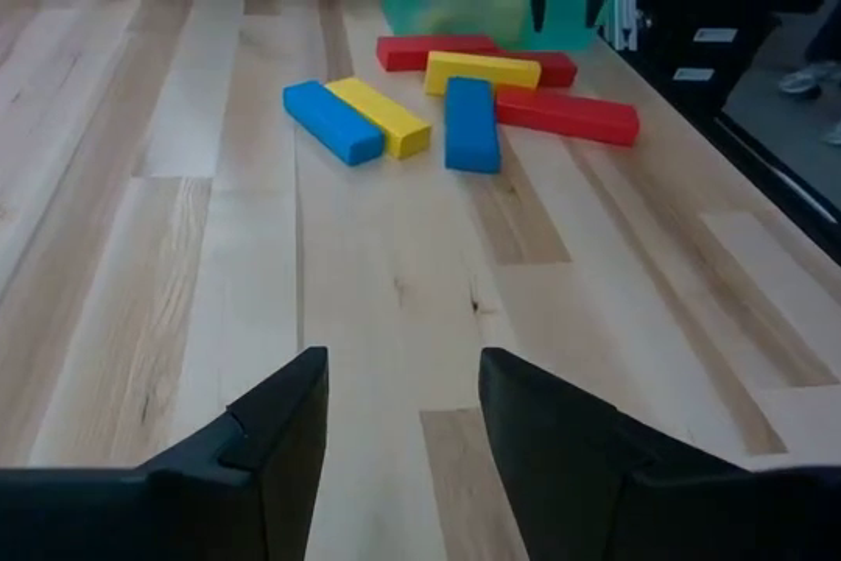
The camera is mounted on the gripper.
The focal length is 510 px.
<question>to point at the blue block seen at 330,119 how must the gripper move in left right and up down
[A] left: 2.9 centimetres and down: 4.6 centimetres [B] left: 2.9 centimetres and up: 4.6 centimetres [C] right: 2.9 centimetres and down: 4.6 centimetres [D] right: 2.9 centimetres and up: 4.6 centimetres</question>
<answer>B</answer>
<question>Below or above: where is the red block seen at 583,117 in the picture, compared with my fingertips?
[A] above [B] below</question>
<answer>A</answer>
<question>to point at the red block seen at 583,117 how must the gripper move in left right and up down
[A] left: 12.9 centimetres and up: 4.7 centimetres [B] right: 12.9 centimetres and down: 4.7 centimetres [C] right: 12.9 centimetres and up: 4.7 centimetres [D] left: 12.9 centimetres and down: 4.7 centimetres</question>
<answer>C</answer>
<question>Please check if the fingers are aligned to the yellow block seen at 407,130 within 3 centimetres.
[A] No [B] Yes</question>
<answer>A</answer>
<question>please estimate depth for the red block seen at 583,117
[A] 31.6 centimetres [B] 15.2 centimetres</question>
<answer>A</answer>
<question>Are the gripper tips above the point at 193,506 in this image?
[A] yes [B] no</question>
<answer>A</answer>
